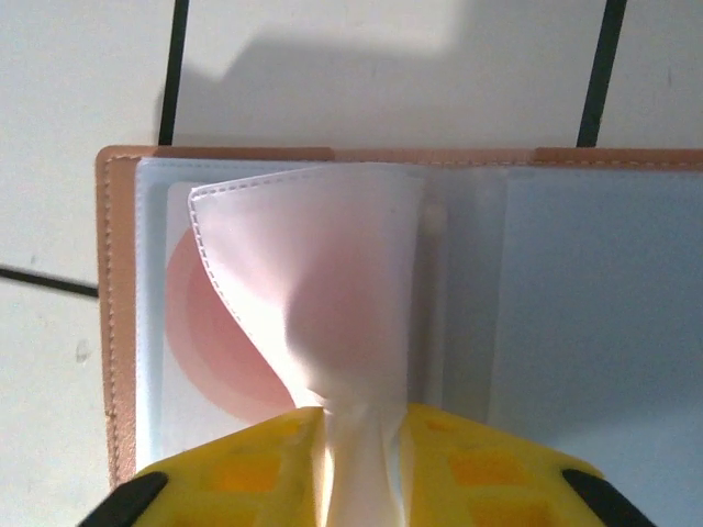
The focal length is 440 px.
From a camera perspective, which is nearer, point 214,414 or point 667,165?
point 667,165

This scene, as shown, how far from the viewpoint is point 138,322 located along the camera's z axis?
0.113 metres

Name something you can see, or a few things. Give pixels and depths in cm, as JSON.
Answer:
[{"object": "card holder", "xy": [108, 329], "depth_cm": 11.7}, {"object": "pink circle", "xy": [203, 351], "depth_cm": 11.0}]

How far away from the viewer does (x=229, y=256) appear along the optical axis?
0.317ft

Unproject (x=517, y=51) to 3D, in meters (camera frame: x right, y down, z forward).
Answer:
(0.037, -0.048, 0.095)

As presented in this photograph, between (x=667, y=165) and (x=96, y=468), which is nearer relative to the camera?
(x=667, y=165)

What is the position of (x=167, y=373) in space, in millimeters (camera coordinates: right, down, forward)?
(-48, 28, 112)

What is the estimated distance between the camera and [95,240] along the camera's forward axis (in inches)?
4.62

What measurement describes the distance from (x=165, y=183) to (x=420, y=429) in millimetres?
83

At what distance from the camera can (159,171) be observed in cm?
10.9

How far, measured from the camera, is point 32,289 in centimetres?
12.2

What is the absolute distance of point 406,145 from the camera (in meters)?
0.100

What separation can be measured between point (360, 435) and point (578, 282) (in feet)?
0.184

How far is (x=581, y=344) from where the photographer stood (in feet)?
0.301

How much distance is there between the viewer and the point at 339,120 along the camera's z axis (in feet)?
0.337

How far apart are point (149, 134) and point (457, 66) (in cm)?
7.8

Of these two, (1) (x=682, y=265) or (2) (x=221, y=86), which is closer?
(1) (x=682, y=265)

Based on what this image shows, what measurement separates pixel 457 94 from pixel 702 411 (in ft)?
0.276
